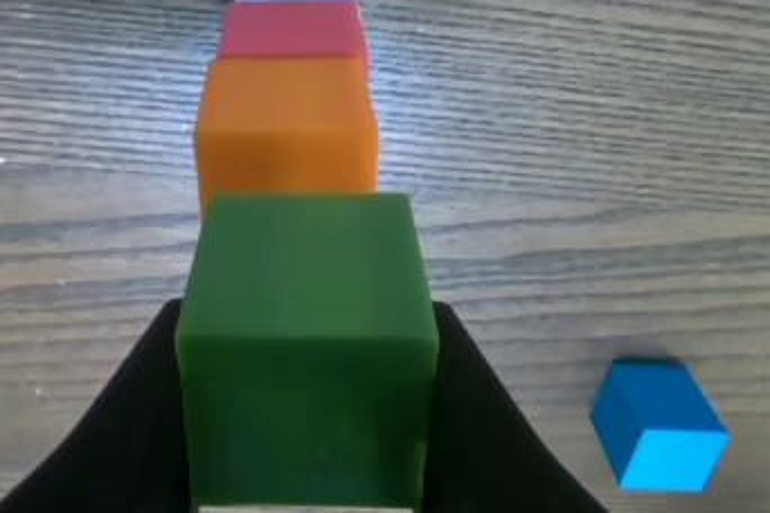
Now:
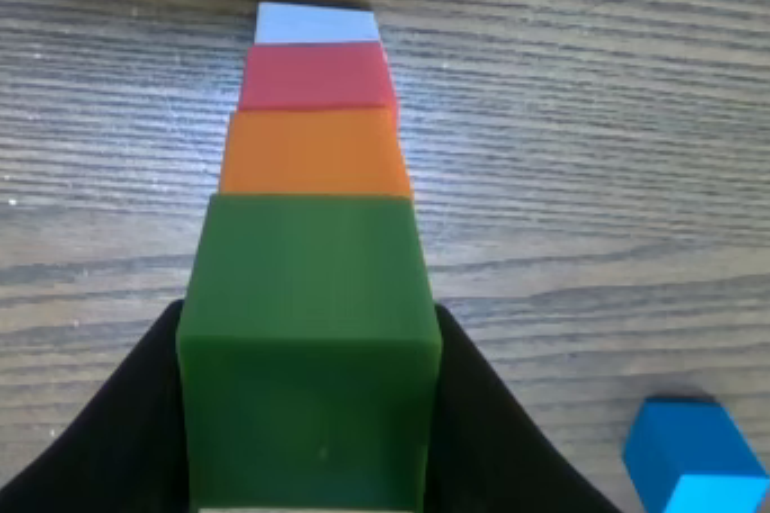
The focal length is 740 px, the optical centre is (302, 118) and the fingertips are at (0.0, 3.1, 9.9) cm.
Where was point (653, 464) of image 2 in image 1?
[619, 423]
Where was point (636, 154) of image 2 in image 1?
[603, 118]
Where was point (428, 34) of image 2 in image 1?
out of view
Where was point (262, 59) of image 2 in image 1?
[241, 12]
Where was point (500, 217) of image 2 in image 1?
[473, 179]
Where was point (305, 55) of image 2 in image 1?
[282, 9]
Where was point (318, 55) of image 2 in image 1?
[294, 9]
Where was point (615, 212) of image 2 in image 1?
[583, 176]
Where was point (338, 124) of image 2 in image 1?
[312, 73]
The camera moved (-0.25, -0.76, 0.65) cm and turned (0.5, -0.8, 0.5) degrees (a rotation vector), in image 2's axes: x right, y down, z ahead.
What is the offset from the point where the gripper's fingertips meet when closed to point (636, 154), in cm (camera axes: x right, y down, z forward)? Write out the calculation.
In image 1: (603, 118)
Lens distortion: small
With the camera's turn undone = (603, 118) rotated by (-0.5, 0.8, -0.5) degrees = (615, 122)
Disparity in y = 122 - 154 = -32 px
Pixels from centre = 122 - 118 = 4 px
Depth = (focal length · move down - pixels from centre · move ahead) / disparity = (740 · (-0.76) - 4 · 0.65) / (-32) = (-562.4 - 2.6) / (-32) = -565 / (-32) = 17.7 cm
Right of the camera = (x - centre x) · depth / focal length = (636 - 302) · 17.7 / 740 = 8.0 cm
Down from the camera = (y - centre y) · depth / focal length = (154 - 118) · 17.7 / 740 = 0.9 cm
Offset = (right, down, depth) - fingertips = (8.0, 0.9, 17.7) - (0.0, 3.1, 9.9) = (8.0, -2.2, 7.8) cm
Is that point where the fingertips would close? no
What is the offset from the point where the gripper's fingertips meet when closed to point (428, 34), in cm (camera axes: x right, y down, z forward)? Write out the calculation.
In image 1: out of view, so can't triangulate
Estimated depth ≈ 16.7 cm
Right of the camera = (x - centre x) · depth / focal length = (428 - 302) · 16.7 / 740 = 2.8 cm
Down from the camera = (y - centre y) · depth / focal length = (34 - 118) · 16.7 / 740 = -1.9 cm
Offset = (right, down, depth) - fingertips = (2.8, -1.9, 16.7) - (0.0, 3.1, 9.9) = (2.8, -5.0, 6.8) cm
Is that point where the fingertips would close? no
